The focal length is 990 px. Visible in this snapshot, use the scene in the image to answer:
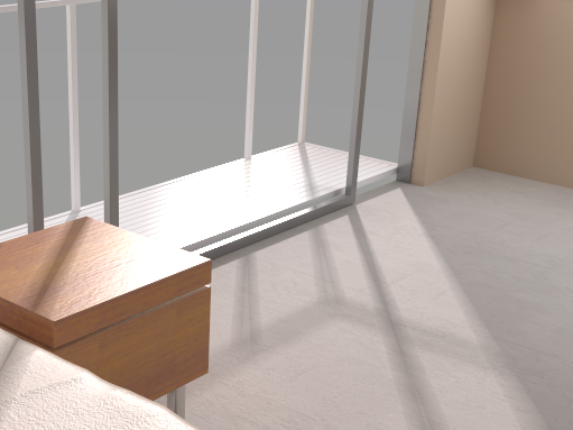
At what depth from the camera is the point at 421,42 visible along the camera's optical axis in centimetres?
556

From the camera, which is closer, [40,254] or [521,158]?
[40,254]

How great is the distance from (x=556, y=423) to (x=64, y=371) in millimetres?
1783

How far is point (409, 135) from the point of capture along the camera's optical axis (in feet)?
18.8

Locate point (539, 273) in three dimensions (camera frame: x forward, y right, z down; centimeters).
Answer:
(459, 113, 27)

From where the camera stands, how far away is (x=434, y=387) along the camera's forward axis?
350cm

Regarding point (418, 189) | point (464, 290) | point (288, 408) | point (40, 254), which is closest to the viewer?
point (40, 254)

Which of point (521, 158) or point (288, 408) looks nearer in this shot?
point (288, 408)

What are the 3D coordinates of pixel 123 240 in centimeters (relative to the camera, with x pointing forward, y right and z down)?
(310, -51, 8)

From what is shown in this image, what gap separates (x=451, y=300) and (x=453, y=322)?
0.23 meters

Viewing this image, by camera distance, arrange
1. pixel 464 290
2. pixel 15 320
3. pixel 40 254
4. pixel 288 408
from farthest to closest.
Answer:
pixel 464 290 → pixel 288 408 → pixel 40 254 → pixel 15 320

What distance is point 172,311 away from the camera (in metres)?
2.89

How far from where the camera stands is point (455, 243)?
4.91m

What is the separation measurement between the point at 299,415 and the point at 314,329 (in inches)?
26.6

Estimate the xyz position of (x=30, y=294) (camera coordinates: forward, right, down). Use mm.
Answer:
(2661, -698, 216)

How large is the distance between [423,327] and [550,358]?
484mm

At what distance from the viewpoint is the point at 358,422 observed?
3234 millimetres

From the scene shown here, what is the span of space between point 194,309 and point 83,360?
451 millimetres

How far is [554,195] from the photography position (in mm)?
5719

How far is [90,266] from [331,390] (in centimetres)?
102

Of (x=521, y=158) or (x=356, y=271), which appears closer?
(x=356, y=271)

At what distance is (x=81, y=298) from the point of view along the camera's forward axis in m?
2.66

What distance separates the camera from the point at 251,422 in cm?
319
